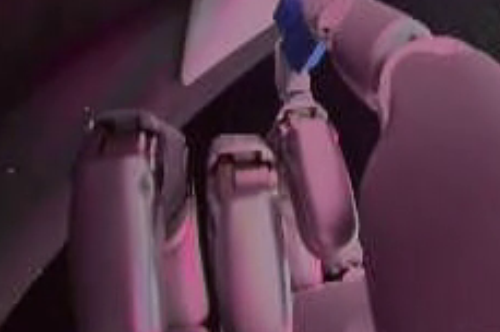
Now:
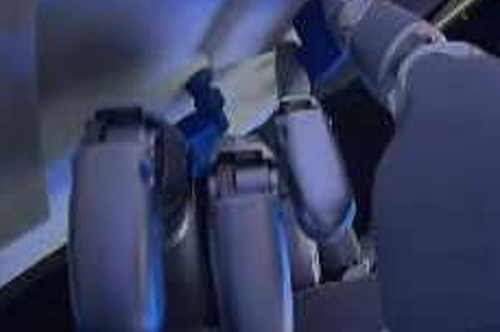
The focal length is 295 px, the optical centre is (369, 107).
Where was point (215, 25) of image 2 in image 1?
out of view
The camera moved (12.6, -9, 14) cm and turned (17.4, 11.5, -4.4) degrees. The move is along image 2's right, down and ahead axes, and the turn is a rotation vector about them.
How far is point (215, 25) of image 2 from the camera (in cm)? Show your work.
Match in image 1: out of view, so can't triangulate
Estimated depth ≈ 9.8 cm
